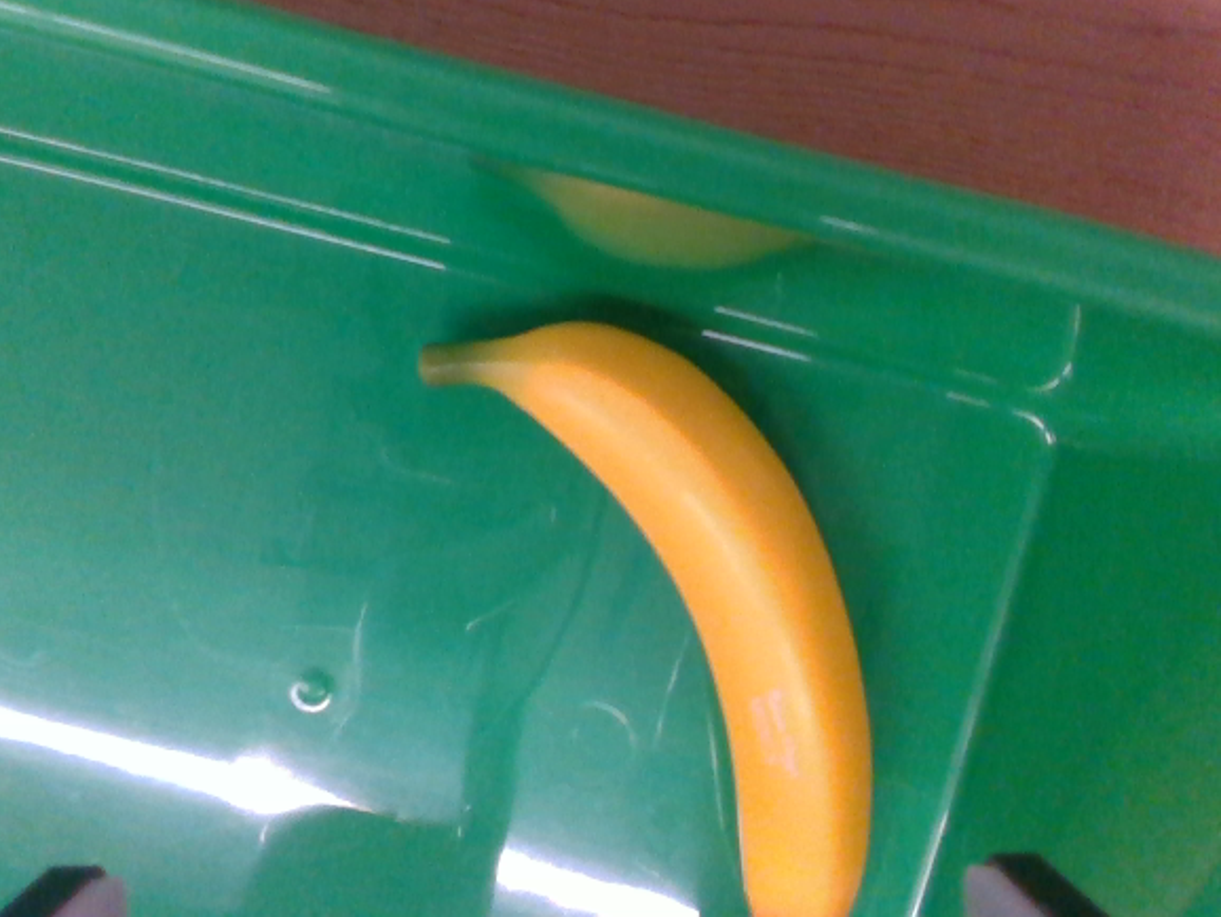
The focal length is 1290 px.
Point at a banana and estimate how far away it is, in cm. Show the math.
Position in the image: (717, 503)
Opposite edges: (545, 329), (866, 846)
Apparent span = √((866 - 545)² + (846 - 329)²) = 609 px
Real span ≈ 14.8 cm
Distance = focal length × real span / apparent span = 1290 × 14.8 / 609 = 31.3 cm
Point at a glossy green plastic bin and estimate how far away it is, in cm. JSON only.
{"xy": [256, 622], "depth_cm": 33.6}
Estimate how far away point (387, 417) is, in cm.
33.0
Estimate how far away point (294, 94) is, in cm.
18.9
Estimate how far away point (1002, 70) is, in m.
0.329
